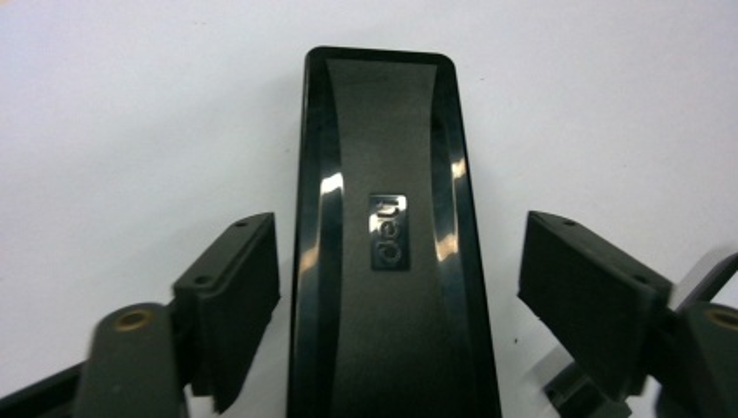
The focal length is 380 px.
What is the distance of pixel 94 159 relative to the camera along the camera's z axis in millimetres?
131

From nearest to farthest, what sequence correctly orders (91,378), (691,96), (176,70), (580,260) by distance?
(91,378), (580,260), (176,70), (691,96)

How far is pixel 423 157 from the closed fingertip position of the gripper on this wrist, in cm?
2.4

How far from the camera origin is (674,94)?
0.173 m

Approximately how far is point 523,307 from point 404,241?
0.174ft

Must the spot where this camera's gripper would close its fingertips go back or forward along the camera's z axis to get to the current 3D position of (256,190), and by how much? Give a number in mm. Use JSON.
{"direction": "forward", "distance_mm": 19}

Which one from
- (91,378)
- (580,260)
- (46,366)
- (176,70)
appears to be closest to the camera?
(91,378)

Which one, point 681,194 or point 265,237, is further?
point 681,194

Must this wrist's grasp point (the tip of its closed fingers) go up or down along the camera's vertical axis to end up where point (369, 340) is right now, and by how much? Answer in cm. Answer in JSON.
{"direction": "down", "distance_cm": 2.5}

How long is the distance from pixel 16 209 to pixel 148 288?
0.052m

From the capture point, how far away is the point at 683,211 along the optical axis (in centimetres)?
14.8

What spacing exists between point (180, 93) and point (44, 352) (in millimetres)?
96

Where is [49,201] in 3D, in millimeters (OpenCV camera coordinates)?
(-105, -3, 123)

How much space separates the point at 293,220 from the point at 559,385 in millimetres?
99

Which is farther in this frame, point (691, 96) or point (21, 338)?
point (691, 96)

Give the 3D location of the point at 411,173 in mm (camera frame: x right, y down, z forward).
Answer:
(13, -11, 113)

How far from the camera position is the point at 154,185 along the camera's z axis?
12.9 centimetres

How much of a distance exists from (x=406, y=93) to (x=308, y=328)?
79mm

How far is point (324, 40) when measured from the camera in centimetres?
16.3

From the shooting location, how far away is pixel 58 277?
0.115m

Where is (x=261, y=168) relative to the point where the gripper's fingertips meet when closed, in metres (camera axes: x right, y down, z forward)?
(-0.048, -0.022, 0.023)

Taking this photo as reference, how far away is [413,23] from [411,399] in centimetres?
15.5

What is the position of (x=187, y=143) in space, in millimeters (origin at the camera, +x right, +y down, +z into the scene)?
(-66, -24, 137)

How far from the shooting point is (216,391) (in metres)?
0.066

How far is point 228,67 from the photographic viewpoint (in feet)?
0.499

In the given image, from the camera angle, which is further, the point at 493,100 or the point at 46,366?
the point at 493,100

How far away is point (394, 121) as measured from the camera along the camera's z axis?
11.9 centimetres
